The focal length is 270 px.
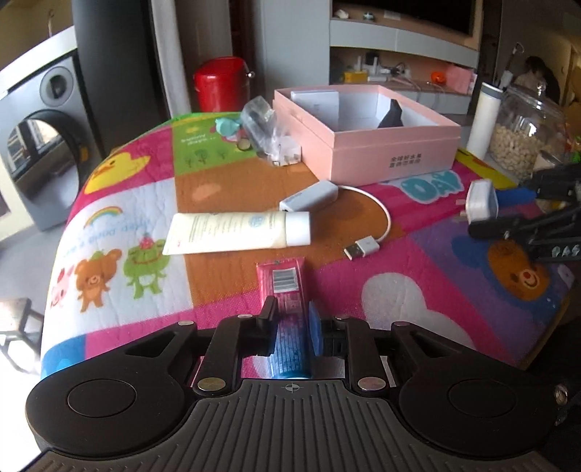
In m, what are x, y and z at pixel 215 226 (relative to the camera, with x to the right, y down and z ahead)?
(-0.065, -0.011, 0.226)

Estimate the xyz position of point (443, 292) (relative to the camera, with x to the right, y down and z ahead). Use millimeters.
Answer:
(122, 42, 190)

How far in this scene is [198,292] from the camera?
0.198 metres

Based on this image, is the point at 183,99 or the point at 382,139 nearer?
the point at 382,139

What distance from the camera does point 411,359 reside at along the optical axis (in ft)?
0.226

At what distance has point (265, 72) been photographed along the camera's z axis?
1.474 meters

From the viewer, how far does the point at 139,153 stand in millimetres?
379

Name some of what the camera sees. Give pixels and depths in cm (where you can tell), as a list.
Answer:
- red bin (220, 84): 101.3 cm
- white cream tube (236, 232): 22.3 cm
- glass jar (527, 131)
- mat (225, 189): 29.6 cm
- pink box (381, 145): 26.4 cm

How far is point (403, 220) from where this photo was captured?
0.833 feet

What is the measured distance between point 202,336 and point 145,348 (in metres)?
0.022

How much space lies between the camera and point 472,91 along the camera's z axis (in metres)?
2.019

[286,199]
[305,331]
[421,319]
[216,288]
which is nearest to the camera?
[305,331]

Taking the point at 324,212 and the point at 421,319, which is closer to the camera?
the point at 421,319

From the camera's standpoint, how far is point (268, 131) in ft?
1.057

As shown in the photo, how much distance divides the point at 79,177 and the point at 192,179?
1.035m

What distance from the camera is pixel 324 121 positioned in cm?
37.8

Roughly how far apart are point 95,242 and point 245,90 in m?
1.132

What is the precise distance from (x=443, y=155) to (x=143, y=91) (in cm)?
117.7
